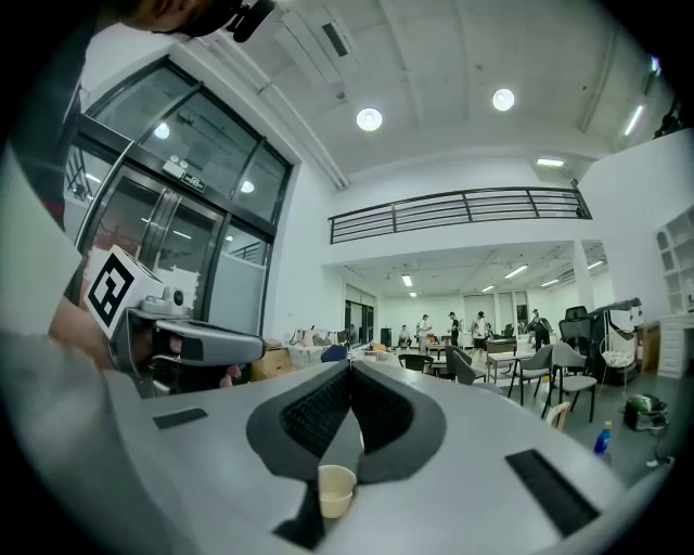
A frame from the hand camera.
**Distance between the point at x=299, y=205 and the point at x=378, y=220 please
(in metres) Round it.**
1.8 m

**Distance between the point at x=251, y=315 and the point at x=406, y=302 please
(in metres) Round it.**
6.1 m

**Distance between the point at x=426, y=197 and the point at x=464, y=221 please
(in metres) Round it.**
1.0 m

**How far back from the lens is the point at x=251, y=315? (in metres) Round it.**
2.4 m

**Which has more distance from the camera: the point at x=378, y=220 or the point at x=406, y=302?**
the point at x=406, y=302

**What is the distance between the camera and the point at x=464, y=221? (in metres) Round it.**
2.9 m

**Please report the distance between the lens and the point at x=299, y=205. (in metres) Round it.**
3.2 m

